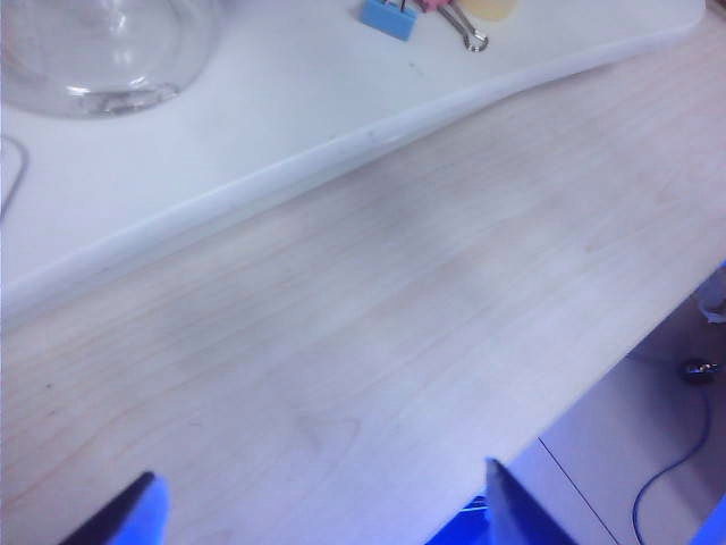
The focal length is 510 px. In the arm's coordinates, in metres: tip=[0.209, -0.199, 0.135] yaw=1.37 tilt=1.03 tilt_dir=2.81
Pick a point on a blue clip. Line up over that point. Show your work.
Blue clip: pixel (394, 19)
Going straight down, the gripper lands at: (274, 523)
Offset right in the image ≈ 0.027 m
Offset up in the image ≈ 0.219 m
Image right, in the arm's axes = (cos(yaw), sin(yaw)) = (cos(1.37), sin(1.37)) = (0.199, 0.980)
Image up, in the arm's axes = (-sin(yaw), cos(yaw)) = (-0.980, 0.199)
Move = offset right · image right + offset up · image up = 0.027 · (0.199, 0.980) + 0.219 · (-0.980, 0.199) = (-0.209, 0.070) m
Goal = tip + move = (0.209, -0.199) + (-0.209, 0.070) = (0.000, -0.129) m
Length of the move = √((-0.209)² + 0.070²) = 0.220 m
Lined up to begin with (within 0.02 m)? 0.220 ≥ 0.02, so no
